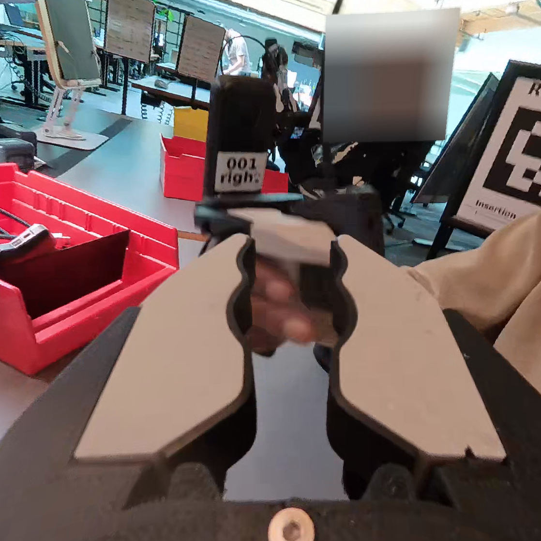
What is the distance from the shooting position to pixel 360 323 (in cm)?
8.9

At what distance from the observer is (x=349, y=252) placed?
114 mm

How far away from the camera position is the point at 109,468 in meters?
0.063

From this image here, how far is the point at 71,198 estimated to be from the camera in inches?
21.85

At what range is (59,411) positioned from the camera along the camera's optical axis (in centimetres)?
7.2

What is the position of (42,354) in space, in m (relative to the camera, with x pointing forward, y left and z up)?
(0.366, 0.203, -0.075)

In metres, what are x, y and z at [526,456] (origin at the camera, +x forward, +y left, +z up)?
(0.061, -0.042, -0.030)

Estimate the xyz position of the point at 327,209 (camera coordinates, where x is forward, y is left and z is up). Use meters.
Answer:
(0.190, -0.029, 0.030)

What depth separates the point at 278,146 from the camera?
3.760 feet

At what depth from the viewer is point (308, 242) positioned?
0.605ft

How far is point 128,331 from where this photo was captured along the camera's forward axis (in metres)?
0.089

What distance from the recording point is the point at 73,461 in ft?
0.210
